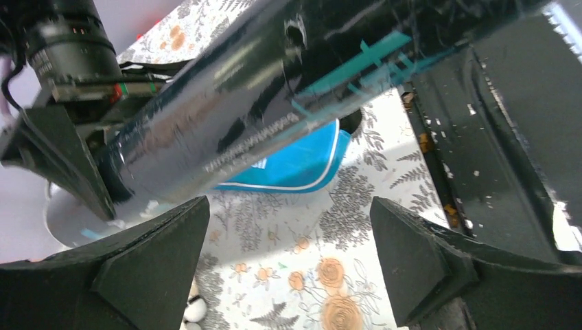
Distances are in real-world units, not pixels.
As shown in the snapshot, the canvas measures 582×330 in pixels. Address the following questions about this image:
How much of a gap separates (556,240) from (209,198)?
0.364 meters

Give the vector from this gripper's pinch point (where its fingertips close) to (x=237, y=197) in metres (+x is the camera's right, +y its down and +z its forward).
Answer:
(-0.069, 0.019, 0.233)

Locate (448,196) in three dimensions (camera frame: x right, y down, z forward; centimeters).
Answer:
(13.6, 2.4, 25.6)

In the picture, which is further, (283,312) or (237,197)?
(237,197)

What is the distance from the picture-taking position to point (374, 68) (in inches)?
4.26

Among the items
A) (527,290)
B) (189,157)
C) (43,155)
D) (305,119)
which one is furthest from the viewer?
(43,155)

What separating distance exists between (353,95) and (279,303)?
258 mm

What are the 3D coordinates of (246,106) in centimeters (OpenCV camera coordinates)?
(-2.0, -2.7, 12.9)

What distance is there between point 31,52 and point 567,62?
413 mm

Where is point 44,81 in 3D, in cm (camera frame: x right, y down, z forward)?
(-18.3, -6.4, 21.5)

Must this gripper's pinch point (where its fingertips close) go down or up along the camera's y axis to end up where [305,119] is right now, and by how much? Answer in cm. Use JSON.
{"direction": "up", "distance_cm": 4.0}

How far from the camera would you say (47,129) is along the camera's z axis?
174 mm

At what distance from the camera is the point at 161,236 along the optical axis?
99 millimetres

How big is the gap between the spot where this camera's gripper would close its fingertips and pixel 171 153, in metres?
0.068

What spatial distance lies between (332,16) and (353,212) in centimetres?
22.1

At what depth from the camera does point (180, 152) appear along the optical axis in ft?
0.503

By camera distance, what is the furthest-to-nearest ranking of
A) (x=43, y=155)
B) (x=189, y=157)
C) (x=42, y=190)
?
(x=42, y=190)
(x=43, y=155)
(x=189, y=157)

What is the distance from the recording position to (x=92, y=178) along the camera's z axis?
0.598 feet

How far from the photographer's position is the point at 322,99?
119 mm

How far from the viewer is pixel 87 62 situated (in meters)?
0.218

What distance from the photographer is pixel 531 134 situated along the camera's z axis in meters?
0.234

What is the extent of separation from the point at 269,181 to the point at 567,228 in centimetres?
26.0

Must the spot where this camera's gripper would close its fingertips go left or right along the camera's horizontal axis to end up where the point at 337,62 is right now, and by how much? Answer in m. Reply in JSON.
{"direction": "right", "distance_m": 0.019}

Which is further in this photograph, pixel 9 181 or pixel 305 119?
pixel 9 181

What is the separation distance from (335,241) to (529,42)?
24.7cm

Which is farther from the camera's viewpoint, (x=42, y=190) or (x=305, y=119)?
(x=42, y=190)

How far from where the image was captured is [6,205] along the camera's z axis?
1.855ft
